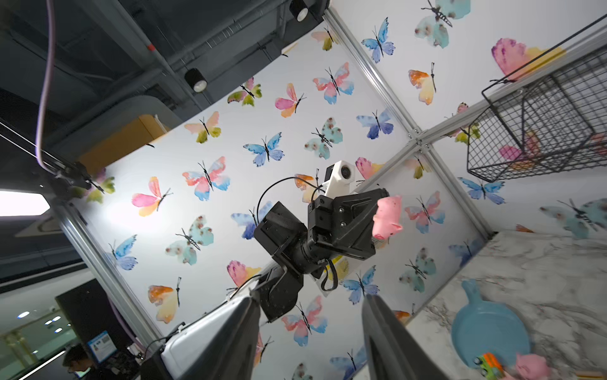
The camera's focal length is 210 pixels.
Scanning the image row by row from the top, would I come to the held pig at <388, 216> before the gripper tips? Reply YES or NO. YES.
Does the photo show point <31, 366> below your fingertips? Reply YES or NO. YES.
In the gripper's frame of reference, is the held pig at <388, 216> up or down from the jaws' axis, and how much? Down 1.6 in.
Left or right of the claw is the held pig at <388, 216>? Right.
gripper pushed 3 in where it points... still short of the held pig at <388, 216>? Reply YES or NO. YES.
